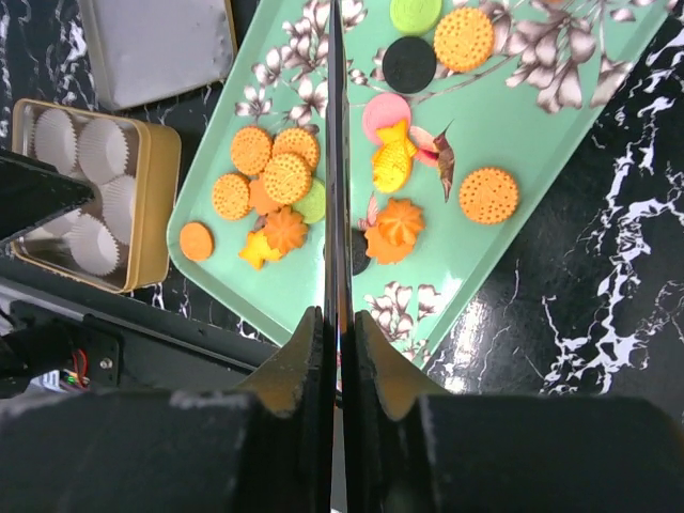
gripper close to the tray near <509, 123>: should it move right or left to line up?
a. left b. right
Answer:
b.
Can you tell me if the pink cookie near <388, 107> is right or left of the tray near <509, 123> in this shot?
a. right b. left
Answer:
b.
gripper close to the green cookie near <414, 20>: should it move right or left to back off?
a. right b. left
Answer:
b.
